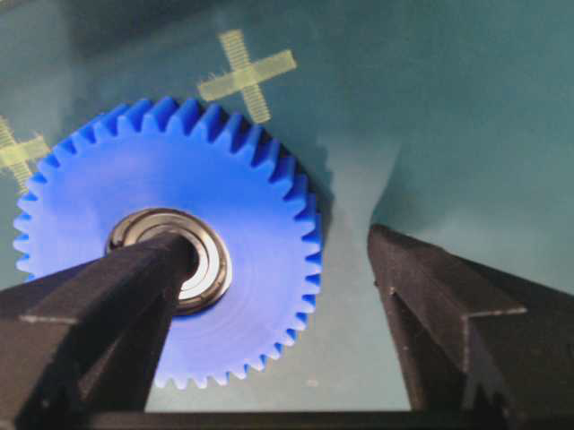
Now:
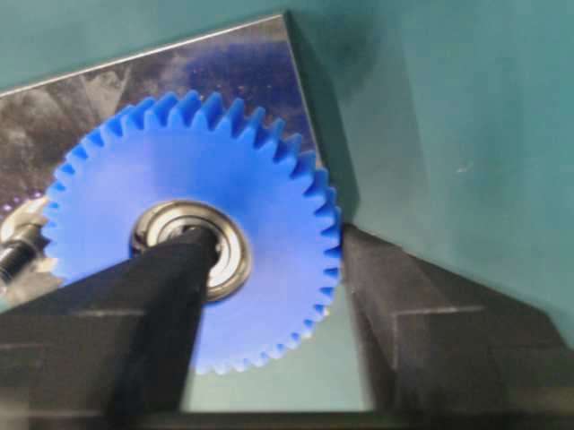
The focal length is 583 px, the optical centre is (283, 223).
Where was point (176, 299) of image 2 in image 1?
on the gripper
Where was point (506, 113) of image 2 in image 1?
out of view
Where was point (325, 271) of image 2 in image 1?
moved
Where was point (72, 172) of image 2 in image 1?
moved
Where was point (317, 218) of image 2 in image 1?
moved
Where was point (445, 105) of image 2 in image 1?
out of view
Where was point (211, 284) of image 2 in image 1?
moved
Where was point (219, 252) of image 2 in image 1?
moved
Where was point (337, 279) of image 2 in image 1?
moved
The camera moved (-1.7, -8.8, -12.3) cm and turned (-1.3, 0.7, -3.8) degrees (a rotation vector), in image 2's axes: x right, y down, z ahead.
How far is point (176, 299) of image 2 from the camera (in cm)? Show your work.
Match in image 1: it moves with the camera, so can't triangulate
Depth by eye: about 11.2 cm
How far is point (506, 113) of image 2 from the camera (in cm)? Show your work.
Match in image 1: out of view, so can't triangulate
Depth by eye: about 22.8 cm
